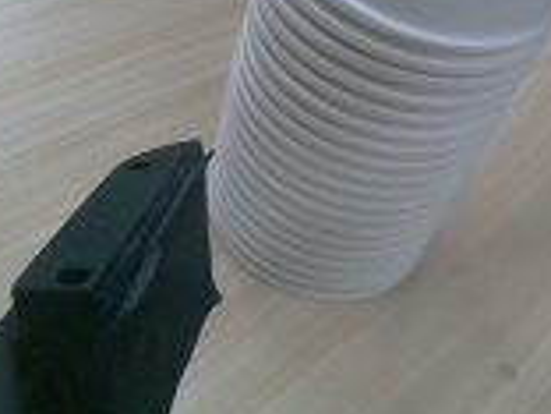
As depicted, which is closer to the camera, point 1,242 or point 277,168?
point 277,168

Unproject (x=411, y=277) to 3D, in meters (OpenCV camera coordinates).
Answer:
(0.043, 0.022, 0.242)

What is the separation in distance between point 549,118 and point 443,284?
10.8cm

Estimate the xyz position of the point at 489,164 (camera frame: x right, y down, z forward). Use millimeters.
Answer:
(81, -16, 282)

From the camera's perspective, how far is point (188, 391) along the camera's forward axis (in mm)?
205

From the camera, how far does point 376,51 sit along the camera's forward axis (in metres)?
0.158

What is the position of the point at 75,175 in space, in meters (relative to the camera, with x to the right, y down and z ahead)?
(-0.060, -0.010, 0.240)

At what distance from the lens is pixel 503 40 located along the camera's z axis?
0.158m

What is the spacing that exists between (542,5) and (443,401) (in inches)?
4.53

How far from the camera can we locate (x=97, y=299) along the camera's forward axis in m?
0.072

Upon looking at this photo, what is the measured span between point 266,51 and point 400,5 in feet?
0.133

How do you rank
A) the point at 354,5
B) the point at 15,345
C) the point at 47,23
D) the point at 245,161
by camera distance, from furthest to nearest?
the point at 47,23 > the point at 245,161 > the point at 354,5 > the point at 15,345

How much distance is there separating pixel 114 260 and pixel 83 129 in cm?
18.3

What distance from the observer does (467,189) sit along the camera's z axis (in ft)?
0.890

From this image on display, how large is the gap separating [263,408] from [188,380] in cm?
2.1

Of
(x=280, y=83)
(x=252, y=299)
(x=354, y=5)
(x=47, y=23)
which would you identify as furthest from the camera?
(x=47, y=23)

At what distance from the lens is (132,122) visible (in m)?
0.258

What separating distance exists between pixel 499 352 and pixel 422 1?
124mm

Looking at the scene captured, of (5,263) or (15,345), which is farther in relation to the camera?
(5,263)

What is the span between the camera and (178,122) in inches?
10.31

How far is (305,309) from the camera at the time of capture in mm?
227

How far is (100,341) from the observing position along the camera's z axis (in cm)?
7.3

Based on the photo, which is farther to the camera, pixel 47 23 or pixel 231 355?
pixel 47 23
